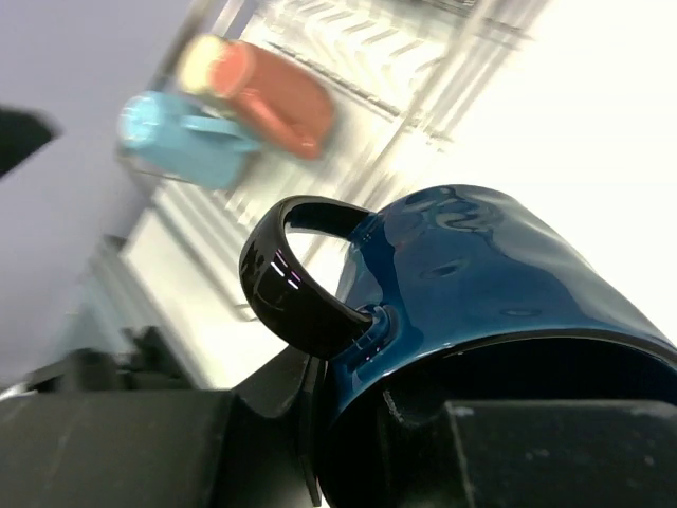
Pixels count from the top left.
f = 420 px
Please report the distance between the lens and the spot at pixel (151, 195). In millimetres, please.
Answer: About 655 millimetres
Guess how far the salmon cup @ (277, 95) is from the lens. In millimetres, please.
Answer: About 367 millimetres
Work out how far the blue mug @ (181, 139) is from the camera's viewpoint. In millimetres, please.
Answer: About 413 millimetres
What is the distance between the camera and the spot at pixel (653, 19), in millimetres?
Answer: About 313 millimetres
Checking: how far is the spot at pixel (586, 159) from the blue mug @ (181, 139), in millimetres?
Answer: About 366 millimetres
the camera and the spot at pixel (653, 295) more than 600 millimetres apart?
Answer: Nope
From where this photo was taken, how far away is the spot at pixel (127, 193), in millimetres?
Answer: About 635 millimetres
